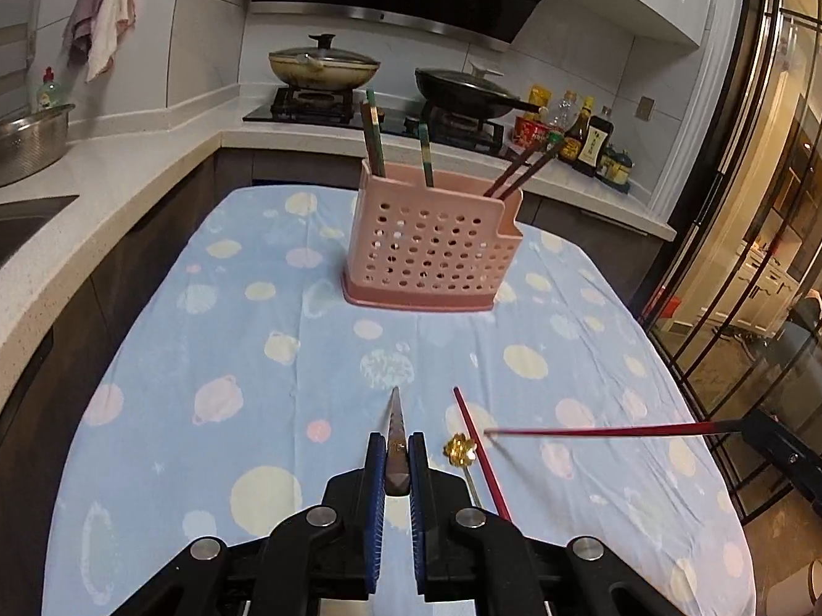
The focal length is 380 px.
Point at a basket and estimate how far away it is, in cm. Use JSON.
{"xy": [424, 248], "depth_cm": 37.1}
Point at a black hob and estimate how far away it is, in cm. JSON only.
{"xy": [335, 109], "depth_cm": 89.9}
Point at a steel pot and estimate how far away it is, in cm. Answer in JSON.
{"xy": [321, 67], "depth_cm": 75.0}
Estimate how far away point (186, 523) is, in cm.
20.5
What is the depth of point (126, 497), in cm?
20.2
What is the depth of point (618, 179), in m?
1.070
